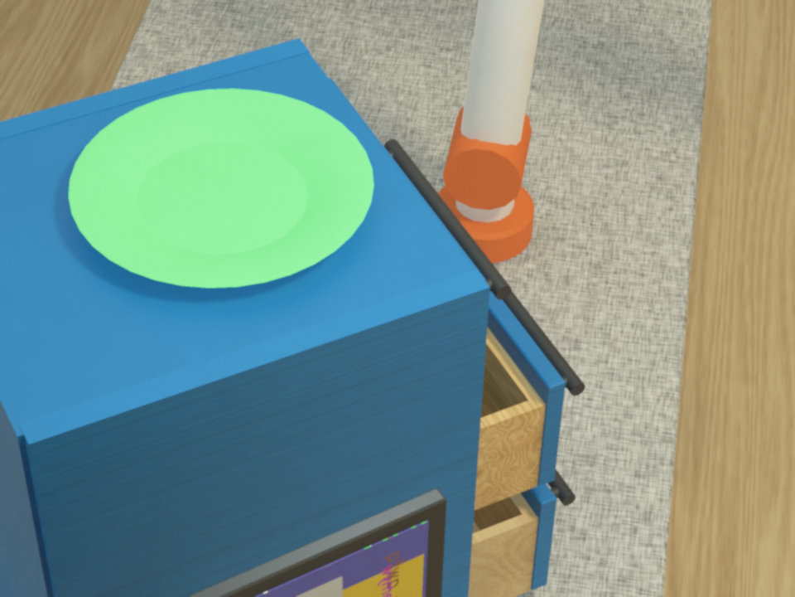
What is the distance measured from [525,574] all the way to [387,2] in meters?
0.747

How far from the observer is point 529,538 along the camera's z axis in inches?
50.48

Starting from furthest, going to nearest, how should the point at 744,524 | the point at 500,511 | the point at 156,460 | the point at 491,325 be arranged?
1. the point at 744,524
2. the point at 500,511
3. the point at 491,325
4. the point at 156,460

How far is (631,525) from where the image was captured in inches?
54.76

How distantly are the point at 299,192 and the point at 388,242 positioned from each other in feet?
0.213

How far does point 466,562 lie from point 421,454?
0.130m

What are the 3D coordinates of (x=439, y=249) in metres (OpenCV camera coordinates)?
(0.024, -0.028, 1.068)

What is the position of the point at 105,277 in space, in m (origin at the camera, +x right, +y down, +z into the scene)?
(-0.164, -0.012, 1.046)

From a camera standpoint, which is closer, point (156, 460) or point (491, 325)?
point (156, 460)

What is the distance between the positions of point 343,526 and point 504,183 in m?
0.481

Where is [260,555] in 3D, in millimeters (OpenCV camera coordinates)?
(-81, 152, 1108)

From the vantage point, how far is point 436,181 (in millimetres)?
1670

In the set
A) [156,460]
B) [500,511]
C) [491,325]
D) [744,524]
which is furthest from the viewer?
[744,524]

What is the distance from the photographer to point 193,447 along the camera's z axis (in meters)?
1.017

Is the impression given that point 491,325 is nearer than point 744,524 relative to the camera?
Yes

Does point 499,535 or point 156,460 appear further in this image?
point 499,535

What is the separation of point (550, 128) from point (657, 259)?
0.195m

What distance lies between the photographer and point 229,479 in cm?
104.9

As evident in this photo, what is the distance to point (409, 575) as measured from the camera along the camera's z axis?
82.2cm

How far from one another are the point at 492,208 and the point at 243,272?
54.8 centimetres

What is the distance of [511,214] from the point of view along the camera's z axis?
158.6 cm

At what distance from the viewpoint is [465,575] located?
1.226m

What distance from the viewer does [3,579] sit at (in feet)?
4.109
